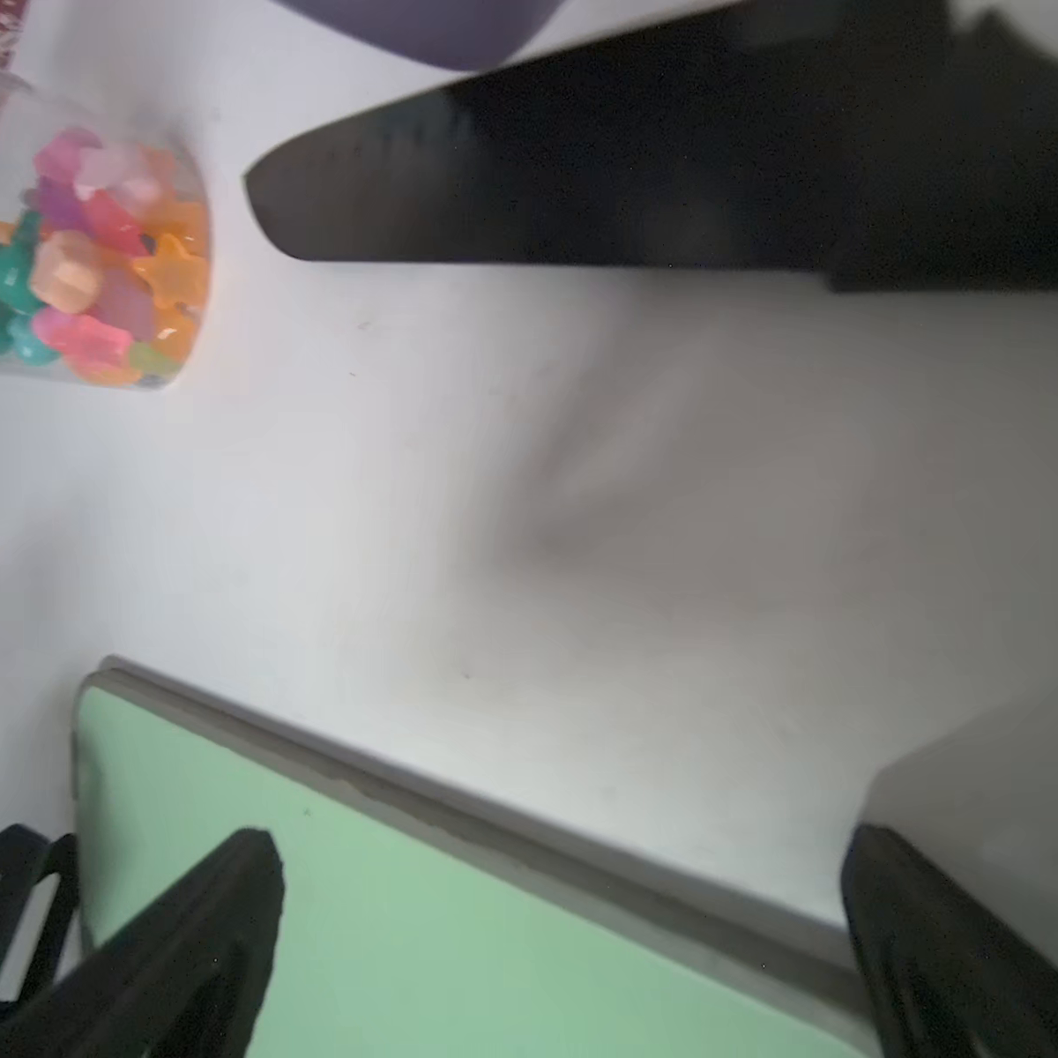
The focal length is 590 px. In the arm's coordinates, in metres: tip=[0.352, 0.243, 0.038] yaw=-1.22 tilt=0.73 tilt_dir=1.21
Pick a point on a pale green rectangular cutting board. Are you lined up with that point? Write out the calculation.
Pale green rectangular cutting board: at (428, 964)
Spot straight below the gripper: (639, 797)
Offset right in the image: about -0.058 m
Offset up in the image: about -0.053 m
Image right, in the arm's axes = (cos(yaw), sin(yaw)) = (cos(-1.22), sin(-1.22)) = (0.344, -0.939)
Image up, in the arm's axes = (-sin(yaw), cos(yaw)) = (0.939, 0.344)
Move = offset right * image right + offset up * image up = -0.058 * (0.344, -0.939) + (-0.053) * (0.939, 0.344) = (-0.070, 0.036) m
Target = tip + move = (0.352, 0.243) + (-0.070, 0.036) = (0.282, 0.279) m
Length of the move = sqrt((-0.070)^2 + 0.036^2) = 0.079 m
Lined up (within 0.02 m)? 0.079 >= 0.02, so no
